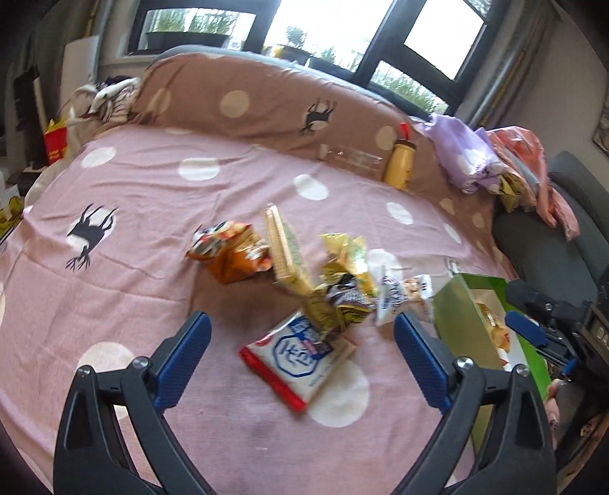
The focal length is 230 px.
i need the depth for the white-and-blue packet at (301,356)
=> About 18.5 centimeters from the camera.
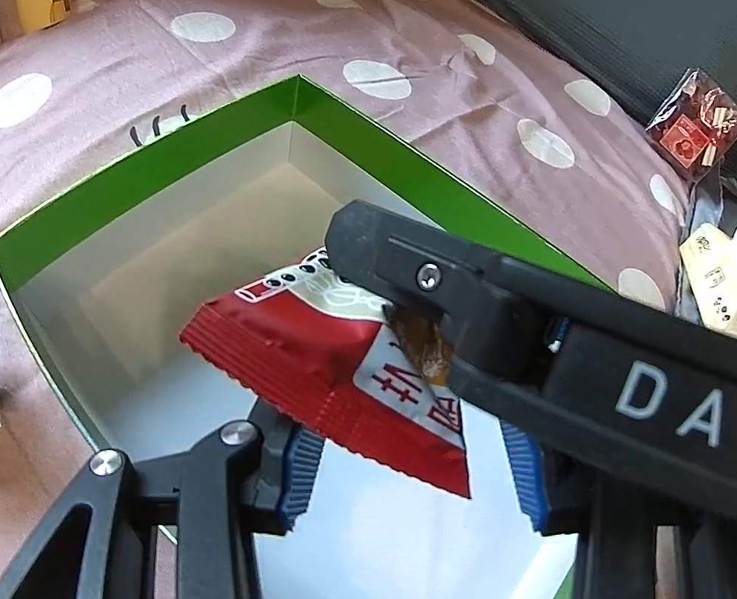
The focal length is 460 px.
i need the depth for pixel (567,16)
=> About 49.7 centimeters from the camera.
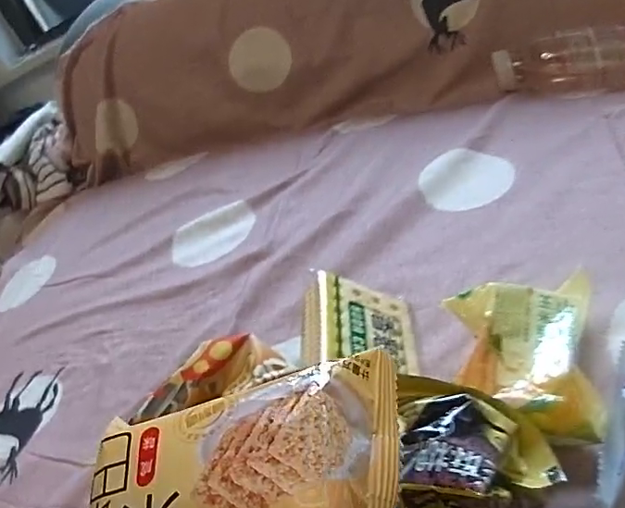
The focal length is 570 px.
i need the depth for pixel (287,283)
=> About 35.6 centimeters from the camera.
